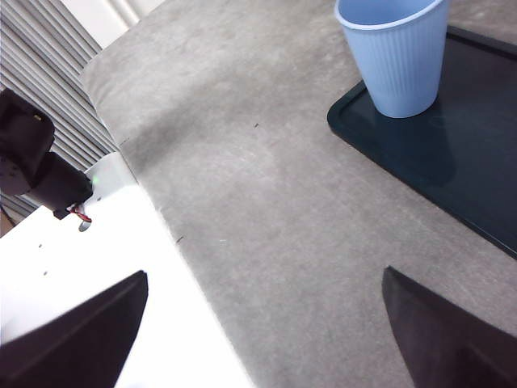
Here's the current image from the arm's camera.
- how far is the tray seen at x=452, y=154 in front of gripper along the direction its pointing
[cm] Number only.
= 18.7
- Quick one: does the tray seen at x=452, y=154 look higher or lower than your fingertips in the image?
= Higher.
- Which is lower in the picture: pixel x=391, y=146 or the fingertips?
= The fingertips.
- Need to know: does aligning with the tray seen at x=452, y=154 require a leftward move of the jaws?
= No.
